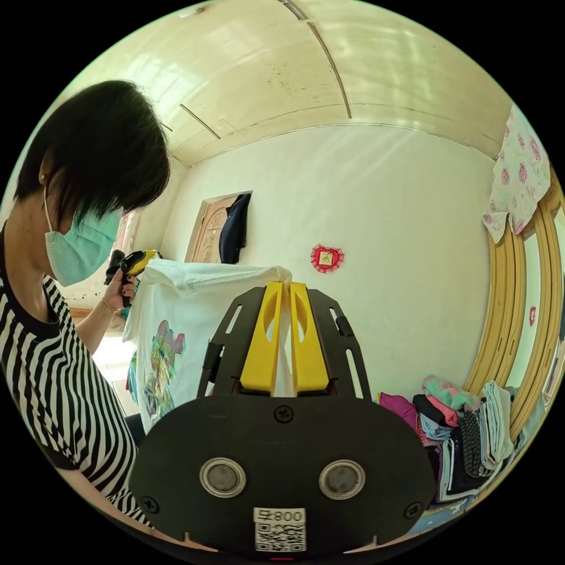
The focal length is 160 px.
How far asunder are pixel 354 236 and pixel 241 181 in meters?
1.640

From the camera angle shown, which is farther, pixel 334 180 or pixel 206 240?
pixel 206 240

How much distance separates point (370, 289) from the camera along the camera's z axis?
4.118 ft

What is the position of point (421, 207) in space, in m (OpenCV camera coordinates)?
(1.257, -0.731, 1.109)

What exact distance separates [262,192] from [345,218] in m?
1.021

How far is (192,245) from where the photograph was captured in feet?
7.459

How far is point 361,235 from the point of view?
4.289 ft

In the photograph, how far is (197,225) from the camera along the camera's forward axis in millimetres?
2266

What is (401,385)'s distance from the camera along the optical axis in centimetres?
107.6

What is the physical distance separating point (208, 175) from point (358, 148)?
232.2 centimetres

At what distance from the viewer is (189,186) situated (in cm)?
244.7

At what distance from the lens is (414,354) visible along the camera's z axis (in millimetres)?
1068

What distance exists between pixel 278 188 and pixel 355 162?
0.893m

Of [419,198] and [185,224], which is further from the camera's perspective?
[185,224]

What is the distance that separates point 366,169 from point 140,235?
357.5 cm

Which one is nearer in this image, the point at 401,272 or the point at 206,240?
the point at 401,272

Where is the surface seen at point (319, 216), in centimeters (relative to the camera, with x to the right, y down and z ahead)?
(32.1, -65.8, 146.0)

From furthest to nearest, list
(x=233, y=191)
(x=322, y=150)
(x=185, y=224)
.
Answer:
(x=185, y=224) → (x=233, y=191) → (x=322, y=150)

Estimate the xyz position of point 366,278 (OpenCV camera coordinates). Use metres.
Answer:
(0.678, -0.066, 1.271)

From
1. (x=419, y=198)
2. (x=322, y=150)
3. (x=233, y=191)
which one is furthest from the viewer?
(x=233, y=191)

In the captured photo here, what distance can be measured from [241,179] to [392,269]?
211.4cm

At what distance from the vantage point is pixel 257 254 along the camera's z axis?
5.504ft

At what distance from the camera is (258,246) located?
167.8cm
